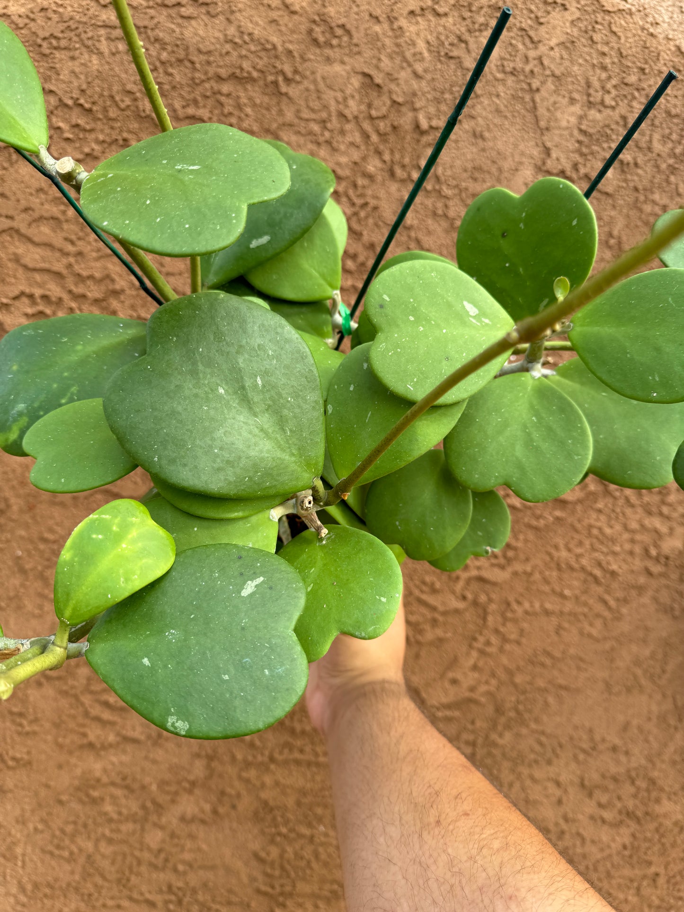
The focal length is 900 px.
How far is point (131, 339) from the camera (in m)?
0.412
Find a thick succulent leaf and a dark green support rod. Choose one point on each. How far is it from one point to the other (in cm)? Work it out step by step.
Thick succulent leaf: pixel (208, 643), depth ≈ 31.7 cm
Dark green support rod: pixel (436, 149), depth ≈ 40.9 cm
Difference in the image plane ≈ 22.5 cm
Depth difference = 40.9 - 31.7 = 9.2 cm
Distance = √(difference in the image plane² + depth difference²) = √(22.5² + 9.2²) = 24.3 cm
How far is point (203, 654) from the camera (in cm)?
31.5
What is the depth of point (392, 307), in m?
0.343
